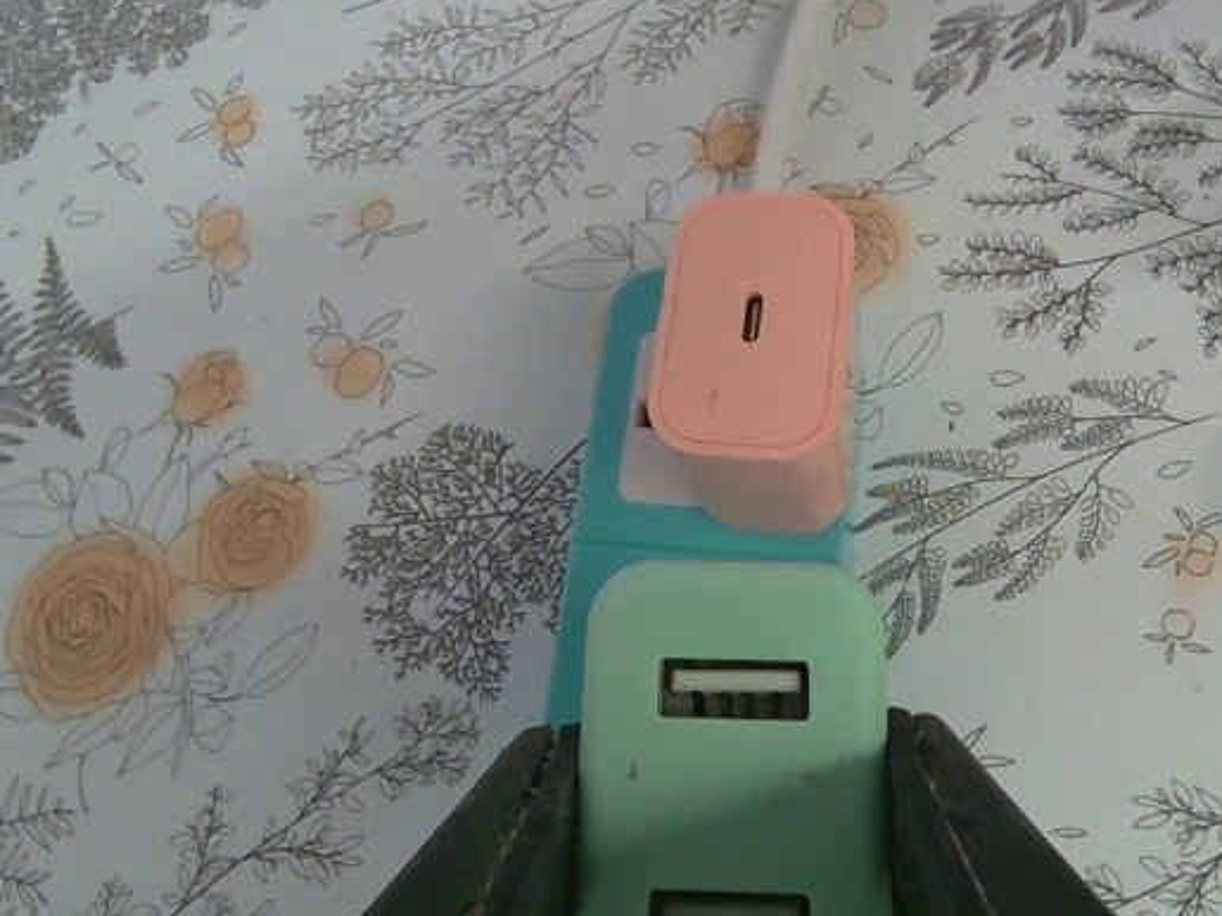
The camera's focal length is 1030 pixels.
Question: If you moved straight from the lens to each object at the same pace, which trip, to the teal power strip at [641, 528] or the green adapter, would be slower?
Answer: the teal power strip

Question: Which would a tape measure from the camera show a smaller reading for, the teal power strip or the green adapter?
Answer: the green adapter

